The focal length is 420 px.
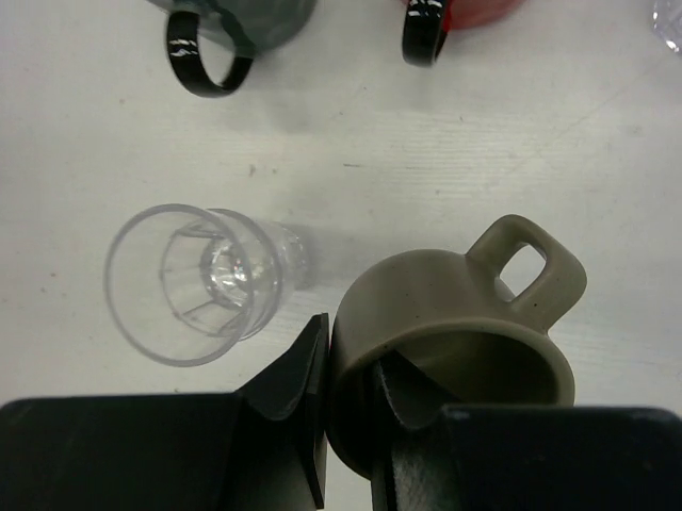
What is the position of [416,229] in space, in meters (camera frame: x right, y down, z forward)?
(0.039, -0.019, 0.244)

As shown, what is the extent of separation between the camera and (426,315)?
0.104m

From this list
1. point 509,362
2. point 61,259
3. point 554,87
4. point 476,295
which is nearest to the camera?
point 476,295

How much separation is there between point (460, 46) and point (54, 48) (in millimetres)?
262

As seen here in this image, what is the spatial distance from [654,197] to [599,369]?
0.099m

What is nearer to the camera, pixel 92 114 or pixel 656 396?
pixel 656 396

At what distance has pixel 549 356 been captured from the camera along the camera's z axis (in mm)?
109

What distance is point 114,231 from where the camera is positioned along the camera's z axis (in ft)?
0.930

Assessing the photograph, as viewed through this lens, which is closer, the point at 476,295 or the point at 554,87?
the point at 476,295

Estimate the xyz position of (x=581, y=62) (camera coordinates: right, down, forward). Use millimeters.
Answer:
(122, -105, 218)

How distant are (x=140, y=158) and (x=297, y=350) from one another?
0.752 feet

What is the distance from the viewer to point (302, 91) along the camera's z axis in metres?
0.248

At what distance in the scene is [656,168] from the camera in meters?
0.218

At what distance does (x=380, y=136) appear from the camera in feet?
0.795

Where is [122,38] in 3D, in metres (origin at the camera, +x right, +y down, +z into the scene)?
(-0.146, -0.143, 0.265)

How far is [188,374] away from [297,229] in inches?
5.03

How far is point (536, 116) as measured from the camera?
22.5 cm

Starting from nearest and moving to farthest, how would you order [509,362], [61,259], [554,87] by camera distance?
1. [509,362]
2. [554,87]
3. [61,259]

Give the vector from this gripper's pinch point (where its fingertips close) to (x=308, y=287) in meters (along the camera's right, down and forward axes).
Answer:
(-0.024, -0.002, 0.112)

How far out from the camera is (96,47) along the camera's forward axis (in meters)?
0.270

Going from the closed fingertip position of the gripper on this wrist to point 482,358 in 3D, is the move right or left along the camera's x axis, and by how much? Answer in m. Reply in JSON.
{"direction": "right", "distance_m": 0.047}

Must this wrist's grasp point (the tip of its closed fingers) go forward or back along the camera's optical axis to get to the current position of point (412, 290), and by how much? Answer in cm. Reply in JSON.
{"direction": "back", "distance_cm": 3.4}

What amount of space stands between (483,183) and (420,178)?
0.035 metres

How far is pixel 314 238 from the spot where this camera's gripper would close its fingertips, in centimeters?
11.4

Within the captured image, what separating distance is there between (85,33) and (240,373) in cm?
24.4

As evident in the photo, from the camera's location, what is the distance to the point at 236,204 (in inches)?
10.40

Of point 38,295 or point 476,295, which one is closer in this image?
point 476,295
